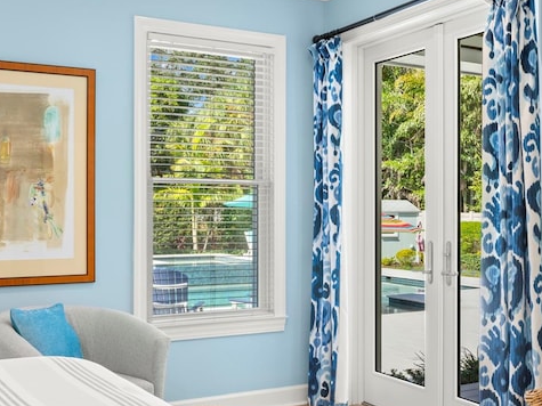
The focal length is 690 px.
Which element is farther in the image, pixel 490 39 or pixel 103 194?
pixel 103 194

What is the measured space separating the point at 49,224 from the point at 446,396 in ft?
8.13

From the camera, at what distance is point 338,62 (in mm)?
4529

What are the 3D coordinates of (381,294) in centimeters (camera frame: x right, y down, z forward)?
(72, 60, 451)

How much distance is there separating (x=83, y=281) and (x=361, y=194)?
74.3 inches

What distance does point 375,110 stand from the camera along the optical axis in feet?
15.0

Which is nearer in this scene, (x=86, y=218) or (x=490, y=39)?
(x=490, y=39)

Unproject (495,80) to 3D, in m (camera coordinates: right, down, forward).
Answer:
(1.07, -0.59, 3.32)

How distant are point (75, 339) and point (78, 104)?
4.45 ft

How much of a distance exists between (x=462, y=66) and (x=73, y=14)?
2252 millimetres

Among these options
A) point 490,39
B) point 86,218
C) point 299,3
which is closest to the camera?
point 490,39

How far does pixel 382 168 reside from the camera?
14.8 ft

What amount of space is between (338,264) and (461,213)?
93 centimetres

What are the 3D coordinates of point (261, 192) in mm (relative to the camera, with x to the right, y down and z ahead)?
(-62, -73, 4641)

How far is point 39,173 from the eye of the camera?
3863 mm

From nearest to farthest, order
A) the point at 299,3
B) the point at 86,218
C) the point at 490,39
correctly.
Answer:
the point at 490,39 → the point at 86,218 → the point at 299,3

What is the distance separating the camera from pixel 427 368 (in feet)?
13.4

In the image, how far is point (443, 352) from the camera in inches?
157

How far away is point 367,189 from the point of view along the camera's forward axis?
460 centimetres

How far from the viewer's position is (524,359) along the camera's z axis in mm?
3158

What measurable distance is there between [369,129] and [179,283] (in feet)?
5.28

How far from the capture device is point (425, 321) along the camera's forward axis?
413cm
